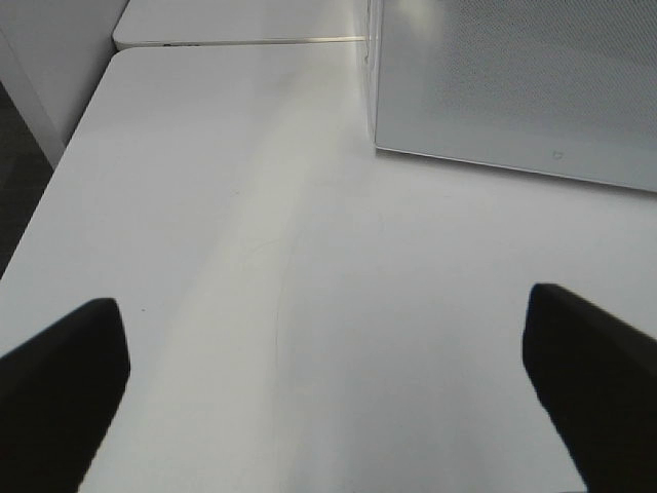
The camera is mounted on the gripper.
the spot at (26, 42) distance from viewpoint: 53 centimetres.
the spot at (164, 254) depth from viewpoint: 47 centimetres.
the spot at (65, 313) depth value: 43 centimetres.
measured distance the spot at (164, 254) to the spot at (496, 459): 32 centimetres.
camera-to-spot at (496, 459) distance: 34 centimetres.
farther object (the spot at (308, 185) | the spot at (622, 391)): The spot at (308, 185).
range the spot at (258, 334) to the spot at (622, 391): 34 centimetres.
